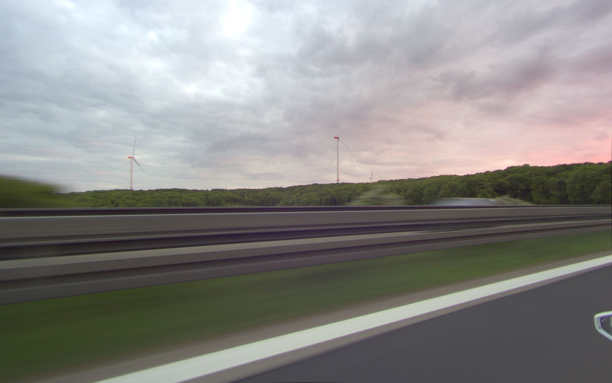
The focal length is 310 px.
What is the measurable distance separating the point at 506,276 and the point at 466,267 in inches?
26.3

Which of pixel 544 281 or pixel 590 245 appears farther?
pixel 590 245

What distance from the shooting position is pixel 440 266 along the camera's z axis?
6.01 metres

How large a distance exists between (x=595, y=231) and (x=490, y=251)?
7.56m

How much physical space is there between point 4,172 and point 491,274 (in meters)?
24.0

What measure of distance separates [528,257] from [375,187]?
2358cm

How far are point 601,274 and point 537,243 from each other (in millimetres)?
2699

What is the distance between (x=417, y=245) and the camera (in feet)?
18.1

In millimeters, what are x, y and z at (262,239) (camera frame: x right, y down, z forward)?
(-917, 872, 6273)

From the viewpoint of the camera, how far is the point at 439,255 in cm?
652

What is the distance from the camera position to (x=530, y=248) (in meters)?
8.48

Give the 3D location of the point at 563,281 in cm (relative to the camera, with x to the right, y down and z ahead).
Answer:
(449, 149, 552)

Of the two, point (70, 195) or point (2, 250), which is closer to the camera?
point (2, 250)

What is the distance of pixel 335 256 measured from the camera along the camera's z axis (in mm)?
4533

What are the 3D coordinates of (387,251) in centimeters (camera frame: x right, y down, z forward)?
(129, 90, 512)

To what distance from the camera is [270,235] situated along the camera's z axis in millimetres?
6387

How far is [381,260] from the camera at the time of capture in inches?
228

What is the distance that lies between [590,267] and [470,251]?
2423 millimetres

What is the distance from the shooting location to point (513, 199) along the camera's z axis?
143 ft

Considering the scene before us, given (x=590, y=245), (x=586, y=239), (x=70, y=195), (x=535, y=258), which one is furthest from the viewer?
(x=70, y=195)

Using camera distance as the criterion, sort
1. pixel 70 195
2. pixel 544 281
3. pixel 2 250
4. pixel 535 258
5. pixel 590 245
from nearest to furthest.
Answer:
pixel 2 250, pixel 544 281, pixel 535 258, pixel 590 245, pixel 70 195

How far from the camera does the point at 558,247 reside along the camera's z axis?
8.55 metres
